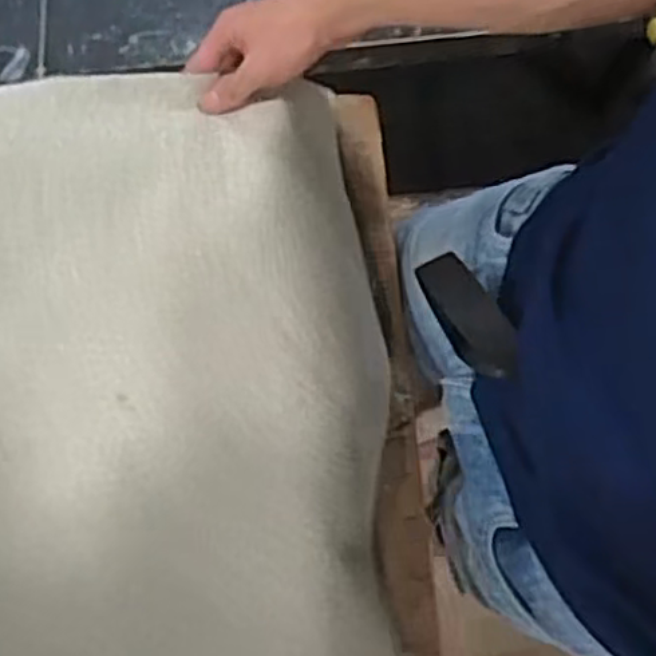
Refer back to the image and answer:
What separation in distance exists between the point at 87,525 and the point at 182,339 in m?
0.14

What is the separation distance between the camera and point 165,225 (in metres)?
0.61

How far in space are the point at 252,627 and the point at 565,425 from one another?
258 mm

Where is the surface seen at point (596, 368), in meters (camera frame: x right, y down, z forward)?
(0.115, 0.017, 0.369)

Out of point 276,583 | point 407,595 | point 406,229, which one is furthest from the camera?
point 406,229

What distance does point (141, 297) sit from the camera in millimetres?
610

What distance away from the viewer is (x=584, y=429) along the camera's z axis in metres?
0.39

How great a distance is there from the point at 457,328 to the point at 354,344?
139 millimetres

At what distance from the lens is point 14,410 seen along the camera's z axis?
603mm

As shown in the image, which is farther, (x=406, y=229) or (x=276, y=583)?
(x=406, y=229)

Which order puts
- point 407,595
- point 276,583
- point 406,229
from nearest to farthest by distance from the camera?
point 276,583 < point 407,595 < point 406,229

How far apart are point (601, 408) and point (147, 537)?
33.2cm

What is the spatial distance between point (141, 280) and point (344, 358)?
15.3 centimetres

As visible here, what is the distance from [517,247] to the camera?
542 millimetres

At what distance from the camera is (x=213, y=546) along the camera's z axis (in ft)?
1.88

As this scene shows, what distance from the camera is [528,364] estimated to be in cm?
44.8

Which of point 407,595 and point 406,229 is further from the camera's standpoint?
point 406,229

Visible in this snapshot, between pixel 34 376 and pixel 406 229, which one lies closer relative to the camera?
pixel 34 376

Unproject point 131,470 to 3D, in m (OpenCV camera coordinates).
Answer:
(-0.130, 0.093, 0.592)

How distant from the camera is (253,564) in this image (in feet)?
1.86

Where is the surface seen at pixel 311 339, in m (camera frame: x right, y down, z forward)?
(-0.011, 0.006, 0.599)

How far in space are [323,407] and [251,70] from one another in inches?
9.48

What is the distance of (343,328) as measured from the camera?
619 mm
